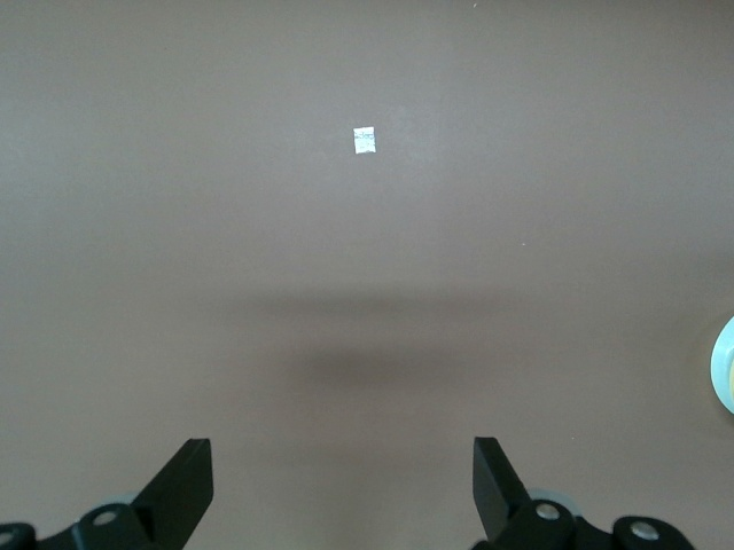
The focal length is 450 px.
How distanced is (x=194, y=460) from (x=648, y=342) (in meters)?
0.590

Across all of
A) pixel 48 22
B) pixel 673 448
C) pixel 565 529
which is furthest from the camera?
pixel 673 448

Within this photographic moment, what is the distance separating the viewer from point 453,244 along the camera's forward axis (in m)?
0.546

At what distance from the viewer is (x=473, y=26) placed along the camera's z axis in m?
0.504

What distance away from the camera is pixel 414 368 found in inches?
22.62

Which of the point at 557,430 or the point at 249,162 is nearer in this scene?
the point at 249,162

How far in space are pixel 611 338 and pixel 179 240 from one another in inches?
22.04

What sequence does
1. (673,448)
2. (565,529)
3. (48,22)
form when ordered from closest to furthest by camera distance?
(565,529) < (48,22) < (673,448)

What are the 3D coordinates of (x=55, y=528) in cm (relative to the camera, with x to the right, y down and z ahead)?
(-44.8, 35.4, 62.8)

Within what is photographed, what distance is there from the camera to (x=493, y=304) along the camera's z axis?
1.830 feet

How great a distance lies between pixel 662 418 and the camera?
57.9cm

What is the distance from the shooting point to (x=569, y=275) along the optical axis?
0.549 m

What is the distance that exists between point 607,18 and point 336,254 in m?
0.411

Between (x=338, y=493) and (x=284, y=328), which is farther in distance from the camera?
(x=338, y=493)

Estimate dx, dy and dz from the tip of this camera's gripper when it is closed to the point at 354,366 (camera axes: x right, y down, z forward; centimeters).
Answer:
(-1.0, 4.9, 41.1)

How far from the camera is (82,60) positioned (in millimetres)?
520

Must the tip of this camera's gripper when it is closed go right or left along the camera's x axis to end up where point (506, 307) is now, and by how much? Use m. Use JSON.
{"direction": "right", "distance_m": 0.181}

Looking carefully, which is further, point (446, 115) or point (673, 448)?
point (673, 448)

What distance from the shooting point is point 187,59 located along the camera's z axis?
51.7 centimetres

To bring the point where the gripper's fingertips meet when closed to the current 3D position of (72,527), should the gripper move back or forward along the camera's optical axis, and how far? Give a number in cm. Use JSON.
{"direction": "back", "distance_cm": 6.3}

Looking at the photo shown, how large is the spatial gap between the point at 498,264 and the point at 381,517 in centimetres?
38.2

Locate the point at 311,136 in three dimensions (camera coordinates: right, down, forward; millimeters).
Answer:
(-70, -170, 528)

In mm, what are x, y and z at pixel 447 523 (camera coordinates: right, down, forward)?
(107, 337, 612)

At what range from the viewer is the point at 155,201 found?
21.51 inches

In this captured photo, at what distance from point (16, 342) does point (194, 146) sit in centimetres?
35.6

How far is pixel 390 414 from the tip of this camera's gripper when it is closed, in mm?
439

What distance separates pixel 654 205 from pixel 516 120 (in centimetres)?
19.7
